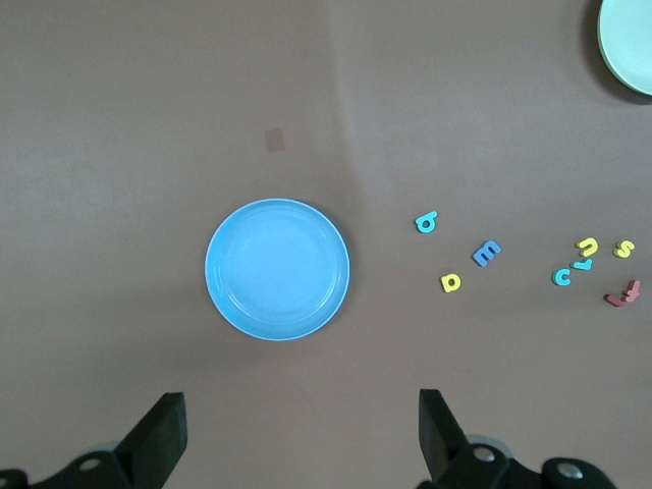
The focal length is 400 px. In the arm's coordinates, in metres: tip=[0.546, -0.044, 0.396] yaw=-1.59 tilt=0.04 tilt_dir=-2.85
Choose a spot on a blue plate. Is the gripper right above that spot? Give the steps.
Blue plate: pixel (277, 269)
Where the gripper would land: (318, 257)
Error right in the image ≈ -0.059 m
Error up in the image ≈ -0.016 m
Image right, in the arm's axes = (cos(yaw), sin(yaw)) = (cos(-1.59), sin(-1.59)) = (-0.019, -1.000)
Image up, in the arm's axes = (-sin(yaw), cos(yaw)) = (1.000, -0.019)
Move = error right × image right + error up × image up = -0.059 × (-0.019, -1.000) + (-0.016) × (1.000, -0.019) = (-0.015, 0.059) m
New position = tip + move = (0.546, -0.044) + (-0.015, 0.059) = (0.531, 0.015) m
Distance to move = √((-0.015)² + 0.059²) = 0.061 m
Lined up (within 0.02 m)? 0.061 ≥ 0.02, so no
